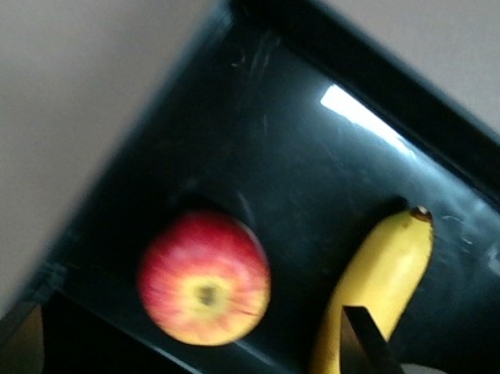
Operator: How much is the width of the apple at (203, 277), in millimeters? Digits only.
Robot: 71
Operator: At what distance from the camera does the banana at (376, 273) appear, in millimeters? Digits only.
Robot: 306
